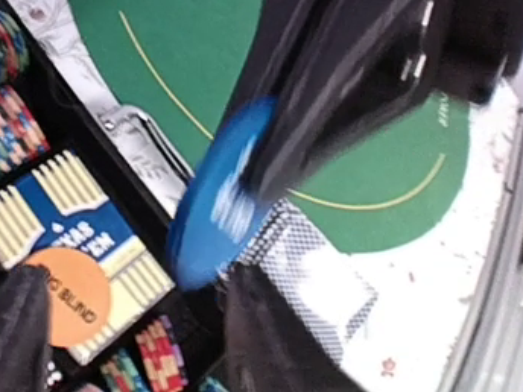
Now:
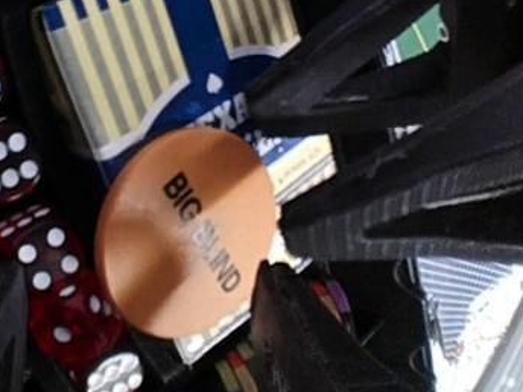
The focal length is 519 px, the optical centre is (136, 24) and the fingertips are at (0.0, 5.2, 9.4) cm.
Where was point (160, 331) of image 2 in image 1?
[55, 342]
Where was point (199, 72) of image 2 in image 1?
[47, 223]
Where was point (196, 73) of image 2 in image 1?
[46, 224]
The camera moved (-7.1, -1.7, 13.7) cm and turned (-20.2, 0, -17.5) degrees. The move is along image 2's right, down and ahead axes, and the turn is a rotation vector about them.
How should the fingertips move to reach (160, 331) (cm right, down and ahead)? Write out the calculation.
In image 1: (55, 342)
Lens distortion: too large to triangulate
Estimated depth ≈ 9.8 cm
Right of the camera ≈ 0.5 cm
Down from the camera ≈ 6.6 cm
Offset = (right, down, depth) - fingertips = (0.5, 6.6, 9.8) - (0.0, 5.2, 9.4) = (0.5, 1.4, 0.4) cm
Is that point where the fingertips would close? maybe
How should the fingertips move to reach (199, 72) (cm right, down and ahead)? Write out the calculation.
In image 1: (47, 223)
Lens distortion: too large to triangulate
Estimated depth ≈ 11.4 cm
Right of the camera = (x - centre x) * depth / focal length = (199 - 136) * 11.4 / 519 = 1.4 cm
Down from the camera = (y - centre y) * depth / focal length = (72 - 24) * 11.4 / 519 = 1.1 cm
Offset = (right, down, depth) - fingertips = (1.4, 1.1, 11.4) - (0.0, 5.2, 9.4) = (1.4, -4.1, 2.0) cm
Is that point where the fingertips would close? no
